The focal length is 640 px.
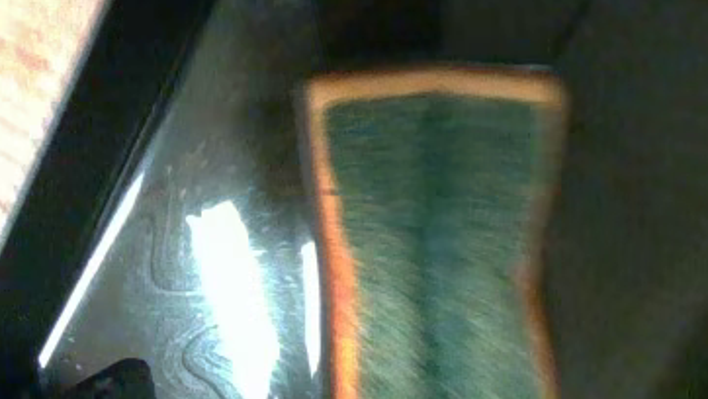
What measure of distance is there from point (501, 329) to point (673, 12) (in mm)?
89

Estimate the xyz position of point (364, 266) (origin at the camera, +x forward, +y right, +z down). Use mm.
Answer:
(139, 3, 14)

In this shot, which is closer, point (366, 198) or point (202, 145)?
point (366, 198)

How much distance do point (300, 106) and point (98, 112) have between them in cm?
4.4

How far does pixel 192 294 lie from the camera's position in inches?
6.77

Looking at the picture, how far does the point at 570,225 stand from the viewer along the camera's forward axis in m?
0.16

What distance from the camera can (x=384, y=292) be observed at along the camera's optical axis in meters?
0.14

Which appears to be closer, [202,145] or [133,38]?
[133,38]

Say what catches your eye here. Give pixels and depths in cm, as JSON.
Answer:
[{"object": "sponge", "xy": [437, 270], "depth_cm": 13.8}]

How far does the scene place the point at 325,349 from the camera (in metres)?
0.18

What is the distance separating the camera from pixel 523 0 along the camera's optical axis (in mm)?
148

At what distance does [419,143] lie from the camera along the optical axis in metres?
0.13

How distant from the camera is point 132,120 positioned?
0.15 meters

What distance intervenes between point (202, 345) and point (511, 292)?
3.35 inches

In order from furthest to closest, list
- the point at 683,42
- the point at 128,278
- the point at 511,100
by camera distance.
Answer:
the point at 128,278 > the point at 683,42 > the point at 511,100

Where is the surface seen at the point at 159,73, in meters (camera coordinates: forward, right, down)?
(0.152, -0.044, -0.029)

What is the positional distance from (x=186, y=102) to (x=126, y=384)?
80mm

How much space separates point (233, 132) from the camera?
0.16 m
